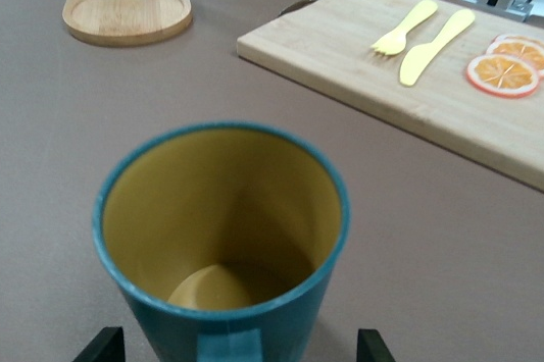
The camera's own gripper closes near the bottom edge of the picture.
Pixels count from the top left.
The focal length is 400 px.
As shown by the wrist cam, the gripper reaches the board at pixel (538,138) in aim by moving up.
Moving straight along its axis, the tool tip reaches the level of the cup at pixel (226,208) after 1.2 inches.
The along-axis distance from the fingertips to the board at pixel (538,138) works out to 5.2 inches.
The board at pixel (538,138) lies to the gripper's right.
The arm's lateral step to align the jaws with the cup at pixel (226,208) is 0.3 inches to the left.
In the camera picture, the jaws need to travel toward the cup at pixel (226,208) by going up.
